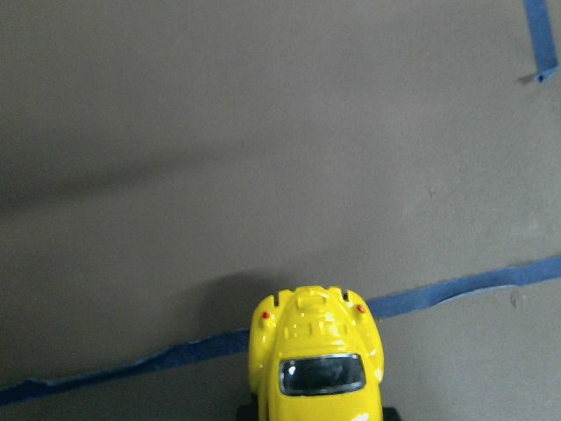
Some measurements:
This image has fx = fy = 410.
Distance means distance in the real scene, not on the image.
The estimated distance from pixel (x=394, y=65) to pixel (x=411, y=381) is 14 cm.
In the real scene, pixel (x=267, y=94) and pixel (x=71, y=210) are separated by 10 cm, point to point.
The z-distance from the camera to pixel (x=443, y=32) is 18 cm.
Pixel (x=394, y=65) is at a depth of 18 cm.
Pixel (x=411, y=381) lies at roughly 19 cm from the camera.
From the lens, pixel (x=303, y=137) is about 18 cm away.
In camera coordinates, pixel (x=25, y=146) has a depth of 18 cm.
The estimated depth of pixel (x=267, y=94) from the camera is 18 cm.
